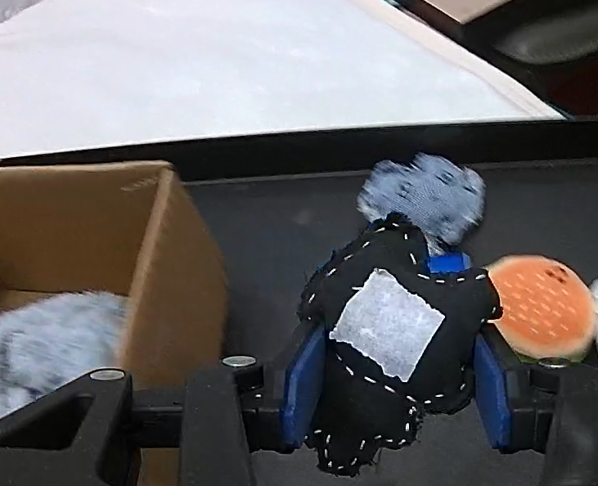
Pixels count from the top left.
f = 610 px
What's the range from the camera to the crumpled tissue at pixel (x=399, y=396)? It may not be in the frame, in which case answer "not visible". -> not visible
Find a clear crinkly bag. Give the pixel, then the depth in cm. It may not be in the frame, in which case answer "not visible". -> not visible
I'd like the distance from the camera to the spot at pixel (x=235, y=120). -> Somewhere near 42.6 centimetres.
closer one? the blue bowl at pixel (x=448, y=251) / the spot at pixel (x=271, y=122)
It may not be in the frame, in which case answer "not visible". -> not visible
